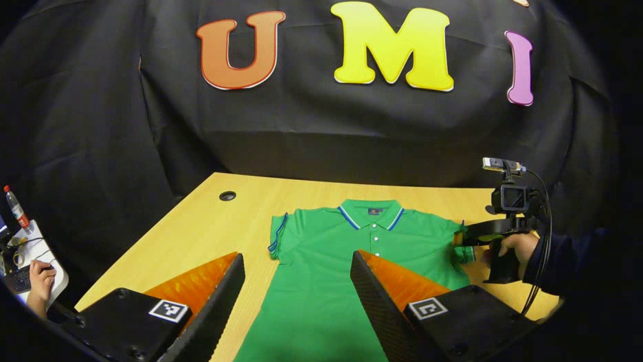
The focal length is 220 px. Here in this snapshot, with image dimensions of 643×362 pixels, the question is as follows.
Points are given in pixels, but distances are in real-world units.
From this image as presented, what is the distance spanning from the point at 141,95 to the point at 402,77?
0.86 m

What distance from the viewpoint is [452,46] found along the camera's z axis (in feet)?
1.39

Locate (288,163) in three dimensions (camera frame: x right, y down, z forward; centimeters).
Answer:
(-10.5, -6.4, 68.6)

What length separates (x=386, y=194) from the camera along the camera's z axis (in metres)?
0.64

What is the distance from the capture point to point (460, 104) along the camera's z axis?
503mm

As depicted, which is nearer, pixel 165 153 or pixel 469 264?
pixel 469 264

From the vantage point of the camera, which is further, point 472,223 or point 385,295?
point 472,223

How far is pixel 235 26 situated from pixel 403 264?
2.783 feet

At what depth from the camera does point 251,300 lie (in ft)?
1.05

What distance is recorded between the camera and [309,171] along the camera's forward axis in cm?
69.4

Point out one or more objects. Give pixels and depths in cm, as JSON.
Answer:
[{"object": "green polo shirt", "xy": [330, 288], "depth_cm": 35.3}]

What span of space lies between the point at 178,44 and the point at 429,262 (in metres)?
1.00

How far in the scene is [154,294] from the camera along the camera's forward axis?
0.07 meters

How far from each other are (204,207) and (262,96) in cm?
40.5

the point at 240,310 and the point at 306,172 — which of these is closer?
the point at 240,310

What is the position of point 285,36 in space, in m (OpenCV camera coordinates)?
(-0.092, -0.463, 0.487)

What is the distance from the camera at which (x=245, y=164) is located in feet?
2.31

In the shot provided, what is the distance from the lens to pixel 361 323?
0.920 feet
